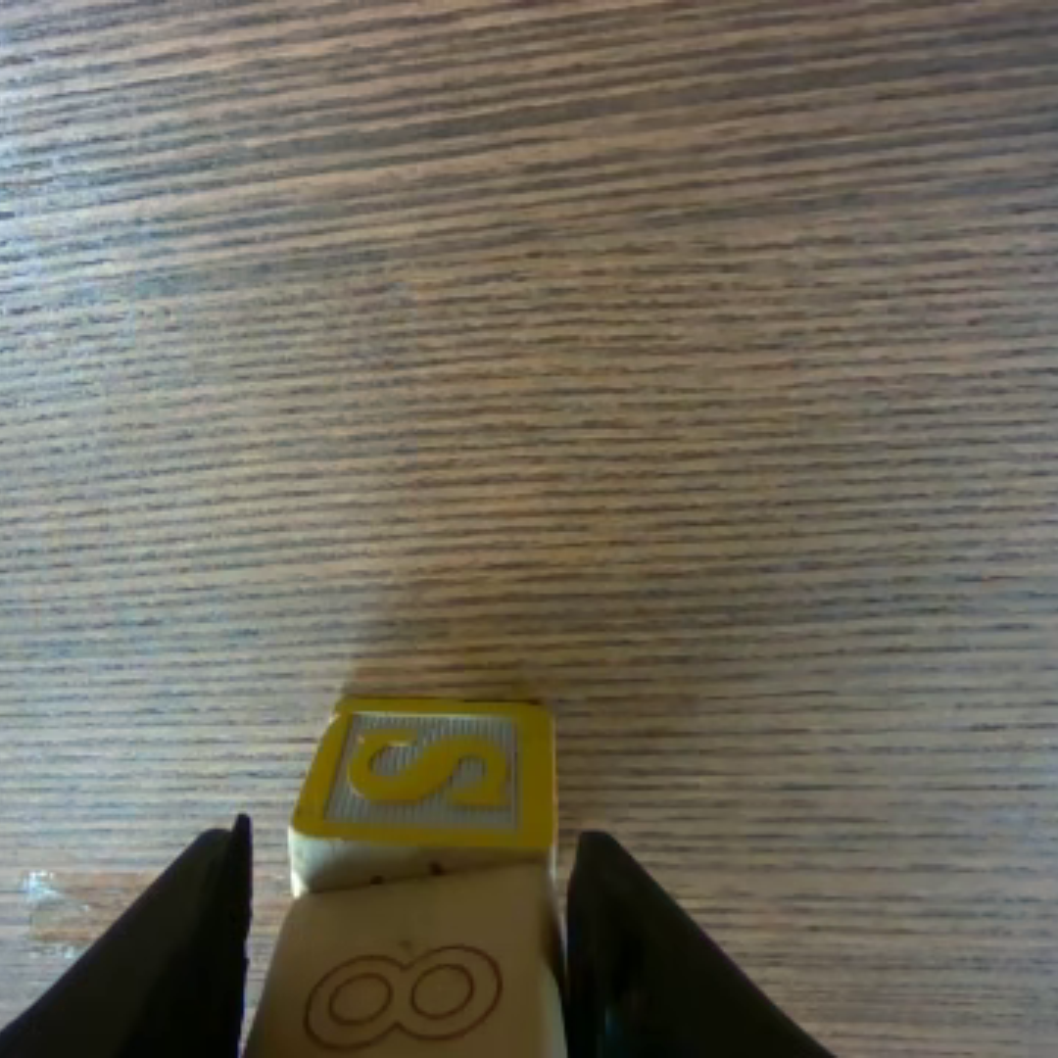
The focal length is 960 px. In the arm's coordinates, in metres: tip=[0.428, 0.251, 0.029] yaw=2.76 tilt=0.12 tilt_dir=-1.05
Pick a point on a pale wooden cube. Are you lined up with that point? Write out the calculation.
Pale wooden cube: at (412, 974)
Spot straight below the gripper: (418, 803)
Offset right in the image ≈ 0.001 m
Offset up in the image ≈ -0.006 m
Image right, in the arm's axes = (cos(yaw), sin(yaw)) = (cos(2.76), sin(2.76)) = (-0.928, 0.372)
Image up, in the arm's axes = (-sin(yaw), cos(yaw)) = (-0.372, -0.928)
Move = offset right × image right + offset up × image up = 0.001 × (-0.928, 0.372) + (-0.006) × (-0.372, -0.928) = (0.001, 0.006) m
Target = tip + move = (0.428, 0.251) + (0.001, 0.006) = (0.429, 0.257) m
Length of the move = √(0.001² + 0.006²) = 0.006 m
Lined up (within 0.02 m)? 0.006 < 0.02, so yes
